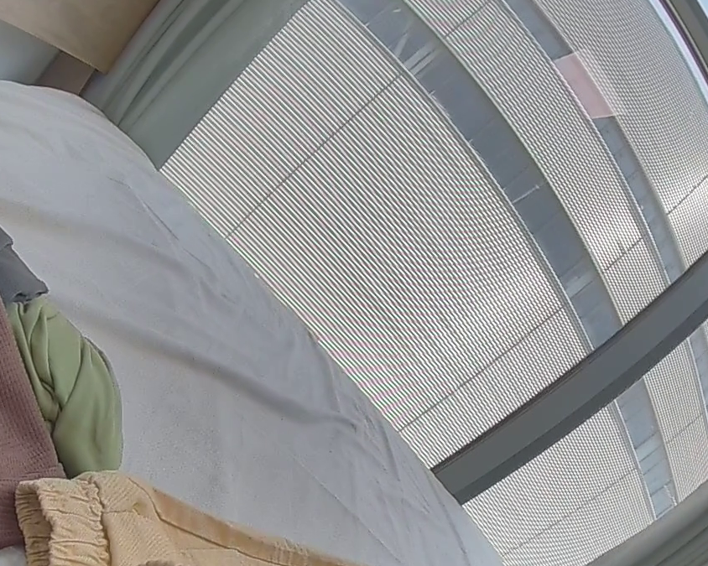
> what depth is the surface at (75,15) at
Answer in a sentence.
Its depth is about 70.1 centimetres.
> Tell me how much more distant the surface at (216,159) is than the surface at (161,210). Answer in a sentence.
I'd say 36.1 centimetres.
> Is the surface at (552,198) at less than 60 centimetres from the camera?
No
> Depth to the surface at (205,527), please. Answer in a sentence.
I'd say 24.0 centimetres.
> Please report the distance between the lens and the surface at (361,251). Answer in a sentence.
The surface at (361,251) sits about 124.6 centimetres away.
> What's the depth to the surface at (498,51)? Answer in a sentence.
I'd say 122.4 centimetres.
